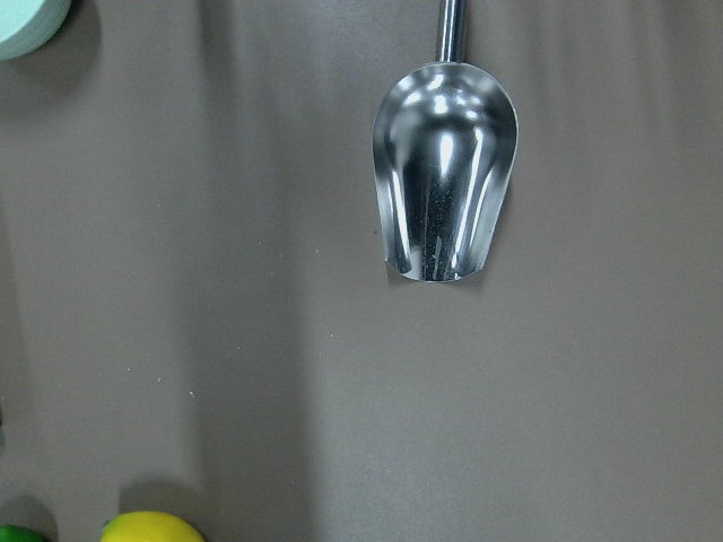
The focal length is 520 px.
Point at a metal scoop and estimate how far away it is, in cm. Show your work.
Location: (445, 124)
Edge pixels: (373, 140), (516, 140)
Size in the image = 516 - 373 = 143 px
Physical size ≈ 9.4 cm
Depth = focal length · physical size / size in the image = 520 · 9.4 / 143 = 34.2 cm
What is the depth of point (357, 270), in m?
0.38
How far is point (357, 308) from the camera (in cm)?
38.3
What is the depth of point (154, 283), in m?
0.39
